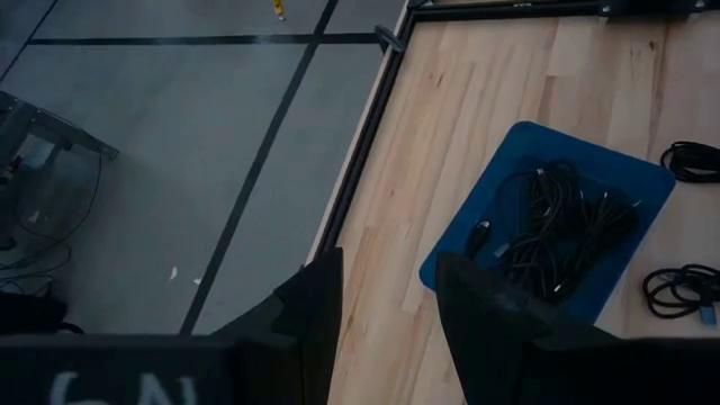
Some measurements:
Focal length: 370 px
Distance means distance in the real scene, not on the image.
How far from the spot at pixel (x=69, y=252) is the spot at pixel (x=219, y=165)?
Straight line: 1.17 m.
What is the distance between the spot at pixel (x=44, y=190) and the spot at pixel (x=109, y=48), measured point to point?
Looks like 1.33 m.
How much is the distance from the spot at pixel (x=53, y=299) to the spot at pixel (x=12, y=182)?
Roughly 1.18 m.
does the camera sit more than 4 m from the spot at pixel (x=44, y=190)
no
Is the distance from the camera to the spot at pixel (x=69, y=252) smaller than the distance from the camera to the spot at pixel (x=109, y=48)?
yes
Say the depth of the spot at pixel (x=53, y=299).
Approximately 2.06 m.
